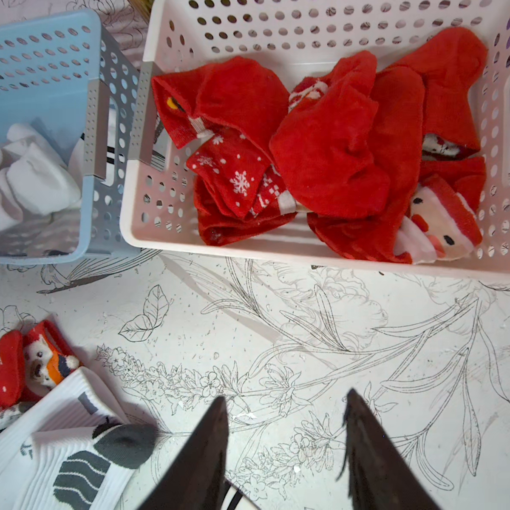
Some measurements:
Query: Is the x-value of the white sock seen at x=79, y=404 larger than that of the red snowflaked sock seen at x=334, y=177 in the image? Answer in JSON.
Result: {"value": "no"}
Query: If the blue basket seen at x=45, y=73 were nudged away from the picture's centre line, which way would it travel, left or right? Answer in JSON.
Result: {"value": "left"}
Query: Where should a robot be, right or left of the white sock seen at x=79, y=404, to push it away from the side edge of the picture it's nearest? Answer in JSON.
Result: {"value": "left"}
Query: Which image direction, left or right, takes a centred tool toward the blue basket seen at x=45, y=73? Answer in JSON.
Result: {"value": "left"}
Query: Sorting the image centre and the red snowflaked sock seen at x=334, y=177 by x ascending, which comes first, the centre or the object? Answer in JSON.
Result: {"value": "the centre"}
